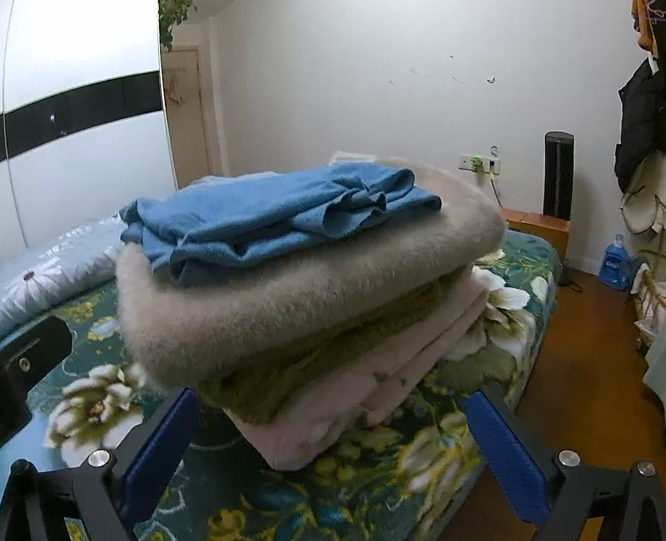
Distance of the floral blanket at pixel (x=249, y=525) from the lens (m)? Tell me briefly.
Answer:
The floral blanket at pixel (x=249, y=525) lies at roughly 0.164 meters from the camera.
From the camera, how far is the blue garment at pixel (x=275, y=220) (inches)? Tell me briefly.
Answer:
The camera is separated from the blue garment at pixel (x=275, y=220) by 7.9 inches.
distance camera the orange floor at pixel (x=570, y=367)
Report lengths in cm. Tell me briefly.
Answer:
The estimated depth of the orange floor at pixel (x=570, y=367) from the camera is 82.2 centimeters.
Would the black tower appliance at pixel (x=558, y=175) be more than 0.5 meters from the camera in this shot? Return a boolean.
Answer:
true
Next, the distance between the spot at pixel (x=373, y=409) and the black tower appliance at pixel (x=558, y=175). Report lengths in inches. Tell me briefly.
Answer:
The spot at pixel (x=373, y=409) and the black tower appliance at pixel (x=558, y=175) are 54.9 inches apart.
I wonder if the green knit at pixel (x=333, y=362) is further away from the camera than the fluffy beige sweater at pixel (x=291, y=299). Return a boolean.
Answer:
true
